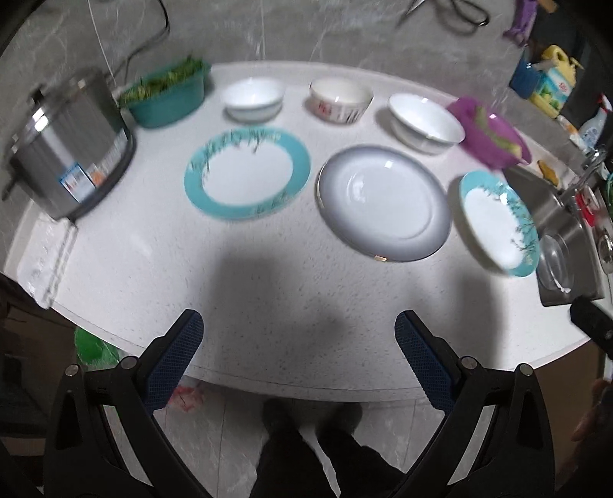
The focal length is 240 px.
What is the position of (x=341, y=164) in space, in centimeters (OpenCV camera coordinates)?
(6.3, -14.9, 37.5)

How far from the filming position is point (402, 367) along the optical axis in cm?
26.5

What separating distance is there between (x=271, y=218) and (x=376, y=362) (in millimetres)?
251

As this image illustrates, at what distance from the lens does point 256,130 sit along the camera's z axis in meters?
0.41

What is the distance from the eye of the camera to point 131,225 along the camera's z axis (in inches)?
13.22

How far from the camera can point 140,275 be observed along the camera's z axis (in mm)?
301

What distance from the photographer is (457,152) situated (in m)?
0.45

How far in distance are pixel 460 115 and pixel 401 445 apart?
116.0 cm

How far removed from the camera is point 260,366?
262 millimetres

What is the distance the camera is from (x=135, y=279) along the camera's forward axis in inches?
11.67

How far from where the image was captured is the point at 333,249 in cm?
33.5

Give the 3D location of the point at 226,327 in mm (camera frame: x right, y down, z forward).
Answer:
(-99, 93, 281)

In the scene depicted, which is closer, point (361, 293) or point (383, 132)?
point (361, 293)

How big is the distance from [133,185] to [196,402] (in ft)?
2.83

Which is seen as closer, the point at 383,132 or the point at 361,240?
the point at 361,240

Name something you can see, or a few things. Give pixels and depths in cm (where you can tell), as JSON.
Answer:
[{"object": "folded towel", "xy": [42, 261]}, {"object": "large white bowl", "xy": [423, 123], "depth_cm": 44.2}, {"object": "grey-rimmed plate", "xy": [385, 201], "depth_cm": 36.0}, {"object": "teal-rimmed plate", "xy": [247, 172], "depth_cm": 37.8}, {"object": "small white bowl", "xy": [253, 99], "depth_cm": 42.5}, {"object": "patterned bowl", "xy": [341, 100]}]

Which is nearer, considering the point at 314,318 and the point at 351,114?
the point at 314,318

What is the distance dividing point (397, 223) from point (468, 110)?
1.326 feet
